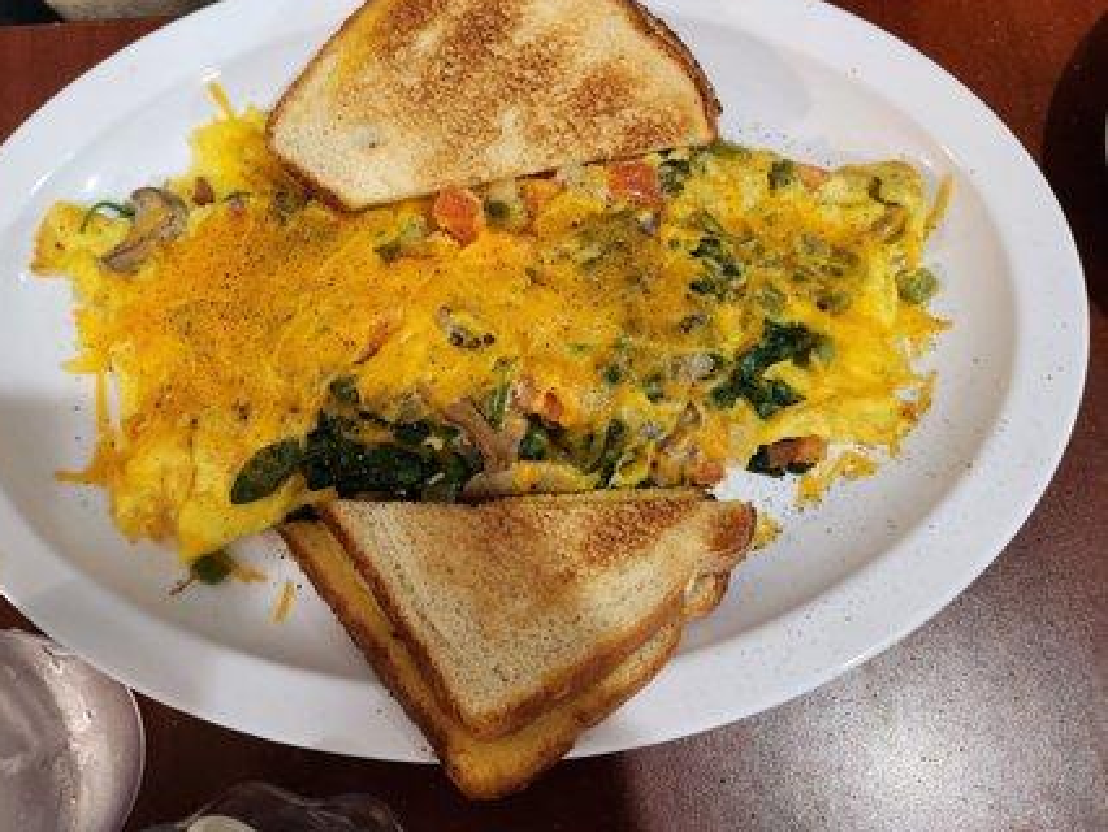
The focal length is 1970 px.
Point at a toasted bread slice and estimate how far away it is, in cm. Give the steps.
Position in the image: (487, 76)
Opposite edges: (274, 113), (685, 50)
Size in pixels = √((685 - 274)² + (113 - 50)²) = 416 px
Real size ≈ 11.9 cm
Distance from the camera = focal length × real size / size in pixels = 1970 × 11.9 / 416 = 56.4 cm
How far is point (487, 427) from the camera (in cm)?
51.3
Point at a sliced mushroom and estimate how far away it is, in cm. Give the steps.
Position in the image: (146, 230)
Opposite edges: (113, 271), (175, 196)
Size in pixels = √((175 - 113)² + (271 - 196)²) = 97 px
Real size ≈ 2.8 cm
Distance from the camera = focal length × real size / size in pixels = 1970 × 2.8 / 97 = 56.9 cm
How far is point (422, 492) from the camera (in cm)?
51.4
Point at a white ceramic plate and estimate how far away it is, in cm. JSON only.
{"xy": [310, 659], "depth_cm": 49.3}
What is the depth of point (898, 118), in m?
0.548
